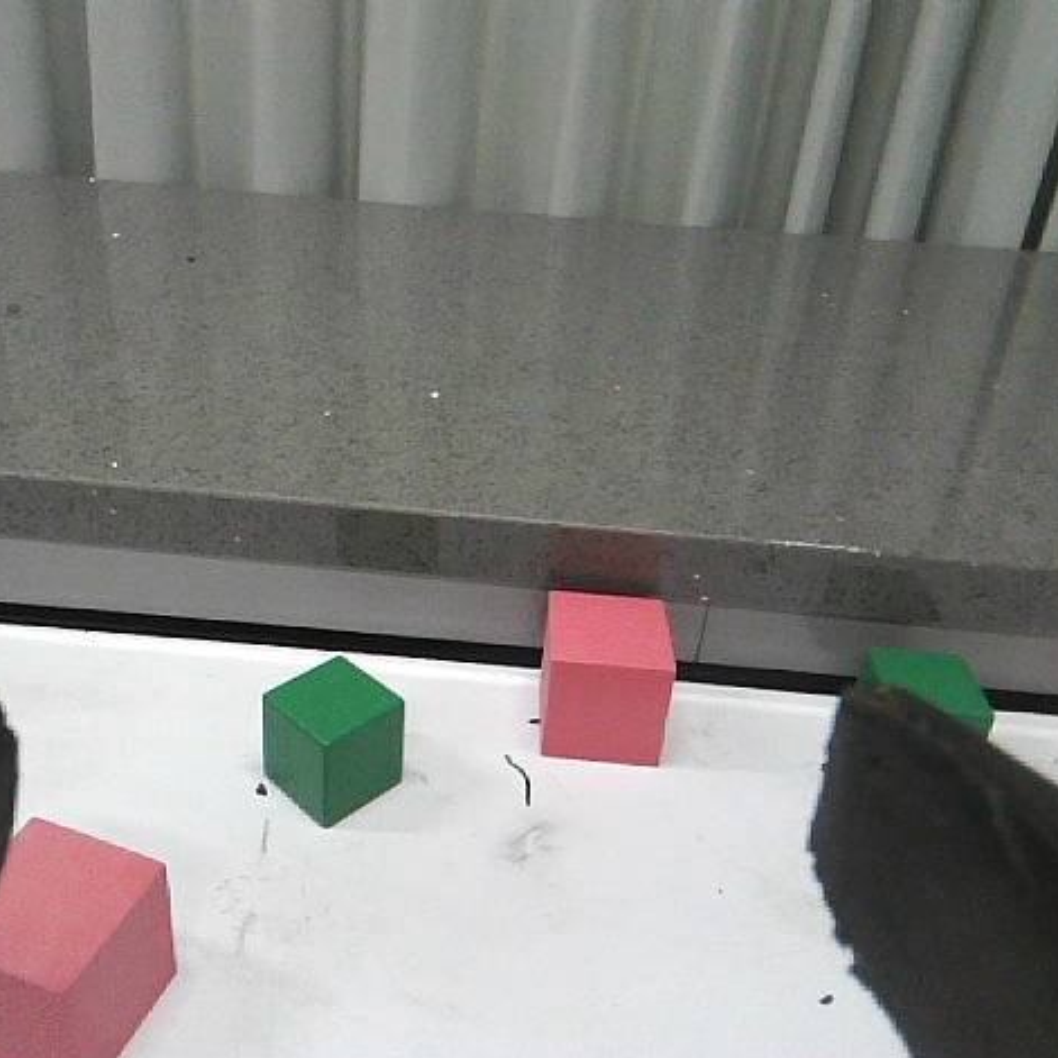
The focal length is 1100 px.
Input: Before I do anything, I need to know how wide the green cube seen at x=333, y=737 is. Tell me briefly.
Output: Probably around 3.0in.
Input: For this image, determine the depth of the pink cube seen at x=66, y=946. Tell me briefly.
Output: I'd say 14.5in.
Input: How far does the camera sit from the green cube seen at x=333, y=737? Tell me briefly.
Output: Estimated at 19.0in.
